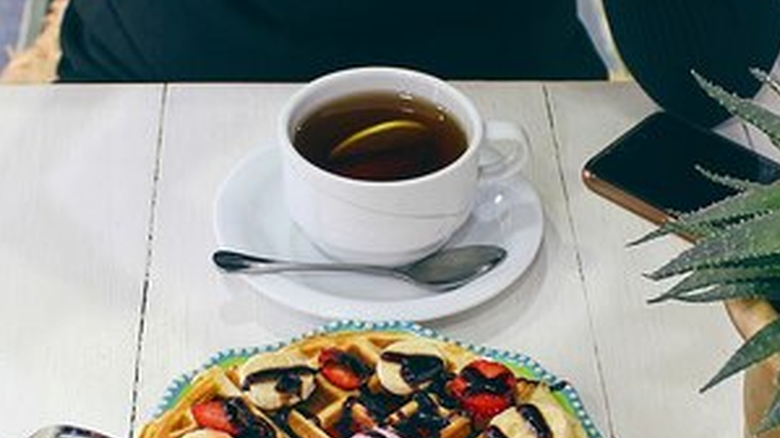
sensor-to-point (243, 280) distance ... 47.0 in
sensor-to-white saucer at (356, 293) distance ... 46.3 in
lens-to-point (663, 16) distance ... 51.4 in
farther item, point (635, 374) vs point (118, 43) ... point (118, 43)
